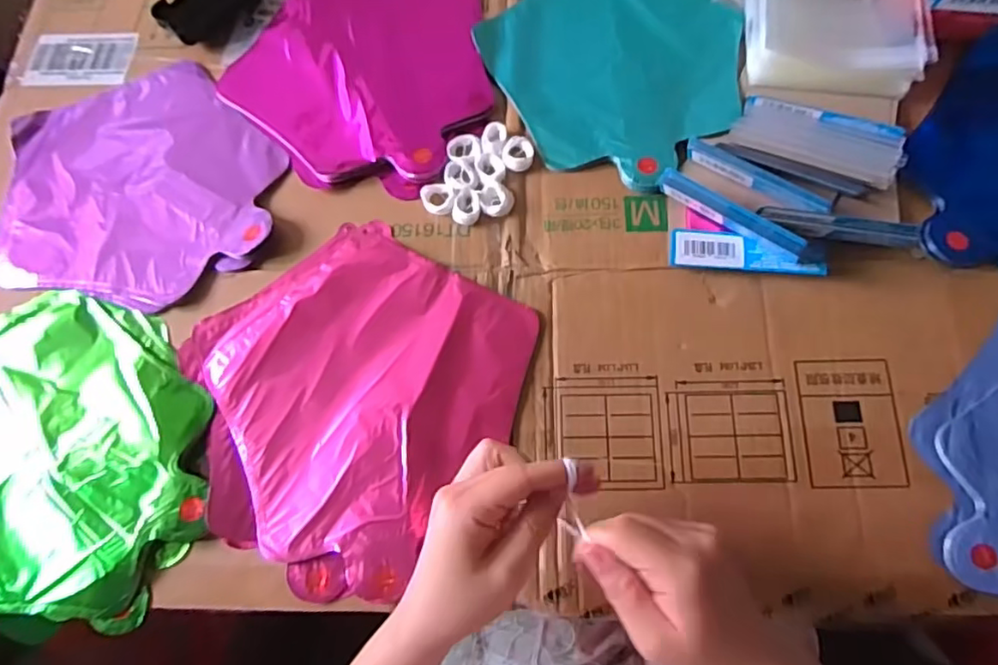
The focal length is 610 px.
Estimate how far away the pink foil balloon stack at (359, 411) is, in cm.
44.6
